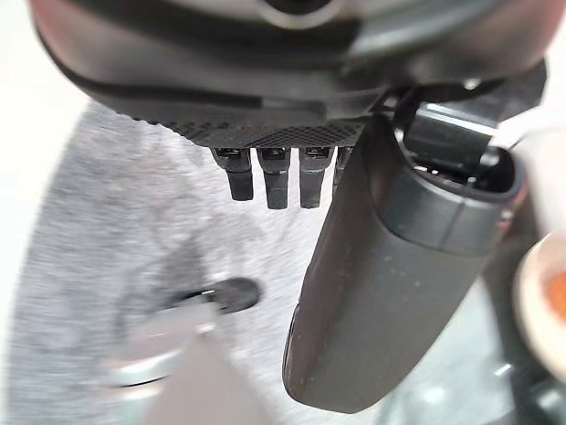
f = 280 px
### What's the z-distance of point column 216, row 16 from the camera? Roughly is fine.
0.04 meters

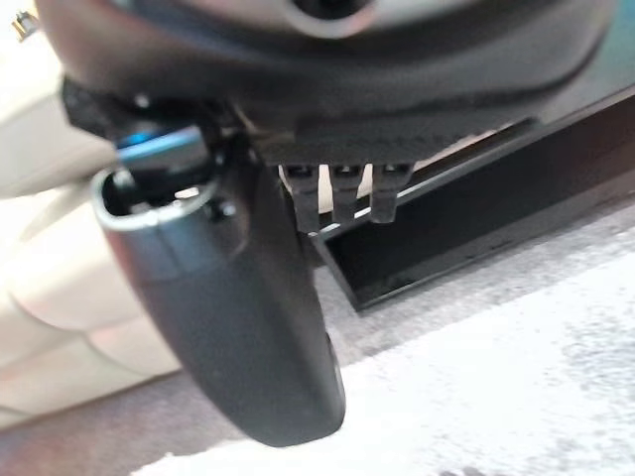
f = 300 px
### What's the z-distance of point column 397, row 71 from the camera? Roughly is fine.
0.05 meters

